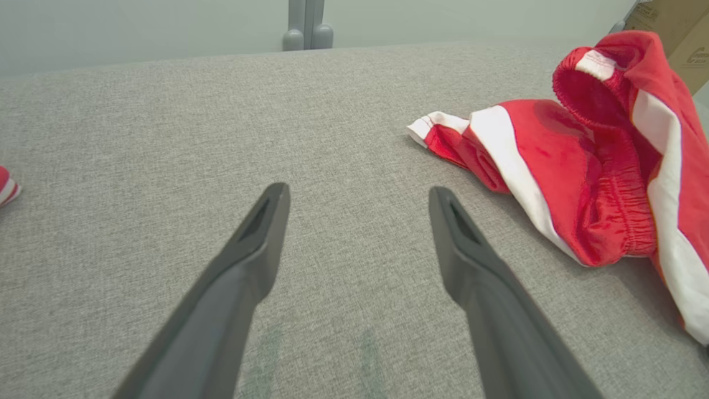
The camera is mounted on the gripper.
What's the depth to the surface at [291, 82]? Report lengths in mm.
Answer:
276
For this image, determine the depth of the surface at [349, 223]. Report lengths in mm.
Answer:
202
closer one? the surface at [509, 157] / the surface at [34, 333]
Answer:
surface at [34, 333]
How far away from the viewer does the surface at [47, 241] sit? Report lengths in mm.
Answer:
163
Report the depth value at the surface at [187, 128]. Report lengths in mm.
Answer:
224
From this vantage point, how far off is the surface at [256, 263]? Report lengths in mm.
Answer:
82
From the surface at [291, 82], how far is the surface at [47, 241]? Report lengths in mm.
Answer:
191
